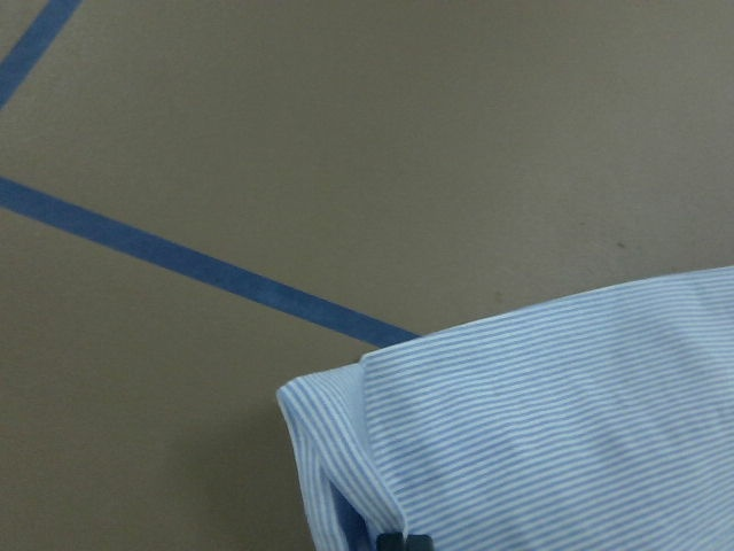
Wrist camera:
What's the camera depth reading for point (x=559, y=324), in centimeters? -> About 21.4 cm
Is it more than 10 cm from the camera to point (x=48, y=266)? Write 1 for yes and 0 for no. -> 1
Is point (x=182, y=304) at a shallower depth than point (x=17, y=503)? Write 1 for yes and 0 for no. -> 0
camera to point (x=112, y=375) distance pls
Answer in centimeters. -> About 16.8 cm
